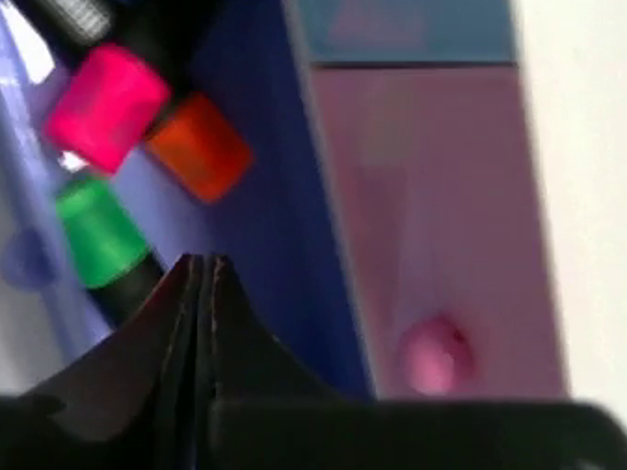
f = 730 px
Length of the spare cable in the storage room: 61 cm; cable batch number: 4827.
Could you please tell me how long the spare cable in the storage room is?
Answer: The spare cable is 61 cm long.
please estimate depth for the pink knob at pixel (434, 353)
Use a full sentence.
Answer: The distance between the lens and the pink knob at pixel (434, 353) is 0.187 m.
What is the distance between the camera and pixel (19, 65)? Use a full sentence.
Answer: Measured from the camera, pixel (19, 65) is 0.232 m away.
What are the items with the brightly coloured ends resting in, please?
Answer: A blue container
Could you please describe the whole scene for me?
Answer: This is a blurry close-up of a blue container holding dark items with pink, orange and green ends, which look like markers. Beside it is a pinkish panel with a round pink knob-like piece, and a pale area lies to the right. Dark gripper parts show along the bottom edge.
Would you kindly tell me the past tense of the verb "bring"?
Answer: Brought
